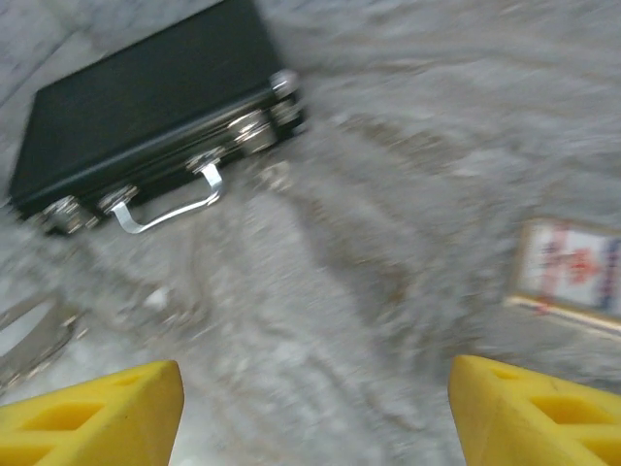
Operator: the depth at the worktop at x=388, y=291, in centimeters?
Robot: Estimated at 26.4cm.
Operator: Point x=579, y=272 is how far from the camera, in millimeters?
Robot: Its depth is about 216mm.
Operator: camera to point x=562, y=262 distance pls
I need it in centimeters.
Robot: 22.1cm, roughly.
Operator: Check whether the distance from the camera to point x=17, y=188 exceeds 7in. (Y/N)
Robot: Y
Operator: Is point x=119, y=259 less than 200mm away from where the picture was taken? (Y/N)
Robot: N
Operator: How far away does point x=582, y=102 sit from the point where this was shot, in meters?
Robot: About 0.296m.
